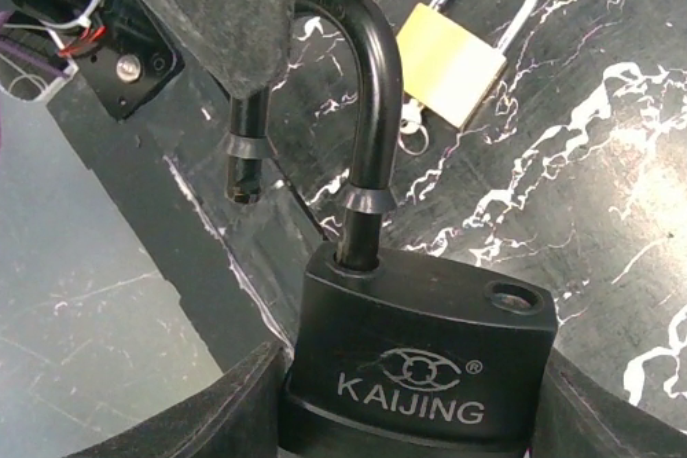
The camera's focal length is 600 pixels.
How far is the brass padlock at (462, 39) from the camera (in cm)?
37.4
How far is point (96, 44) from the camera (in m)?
0.44
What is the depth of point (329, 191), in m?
0.40
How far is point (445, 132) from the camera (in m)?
0.38
